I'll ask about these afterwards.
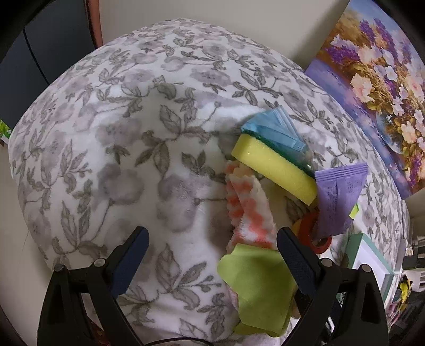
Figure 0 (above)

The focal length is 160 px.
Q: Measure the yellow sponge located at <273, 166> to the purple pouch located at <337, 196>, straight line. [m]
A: Approximately 0.069 metres.
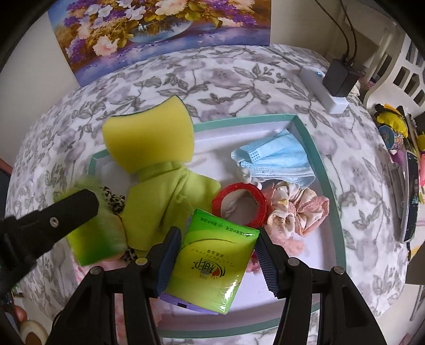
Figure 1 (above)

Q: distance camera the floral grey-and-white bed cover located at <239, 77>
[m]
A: Approximately 0.252 metres.
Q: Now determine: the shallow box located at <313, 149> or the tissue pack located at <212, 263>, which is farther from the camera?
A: The shallow box.
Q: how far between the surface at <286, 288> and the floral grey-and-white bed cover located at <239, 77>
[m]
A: Approximately 0.317 metres.
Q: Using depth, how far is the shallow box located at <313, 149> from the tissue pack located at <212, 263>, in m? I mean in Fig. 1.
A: Approximately 0.168 metres.
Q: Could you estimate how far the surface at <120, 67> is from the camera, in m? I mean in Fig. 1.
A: Approximately 0.315 metres.
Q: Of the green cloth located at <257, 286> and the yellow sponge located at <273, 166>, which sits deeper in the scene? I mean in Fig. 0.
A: The yellow sponge.
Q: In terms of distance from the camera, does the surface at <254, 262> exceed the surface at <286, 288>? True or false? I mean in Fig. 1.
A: True.
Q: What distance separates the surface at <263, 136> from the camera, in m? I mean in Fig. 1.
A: Approximately 0.205 metres.
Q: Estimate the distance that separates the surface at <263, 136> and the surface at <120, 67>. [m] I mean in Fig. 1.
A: Approximately 0.452 metres.
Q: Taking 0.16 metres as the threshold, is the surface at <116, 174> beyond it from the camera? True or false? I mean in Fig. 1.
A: True.
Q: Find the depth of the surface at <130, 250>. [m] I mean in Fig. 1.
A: Approximately 0.148 metres.
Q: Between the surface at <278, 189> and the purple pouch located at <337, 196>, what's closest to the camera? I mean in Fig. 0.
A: The purple pouch located at <337, 196>.
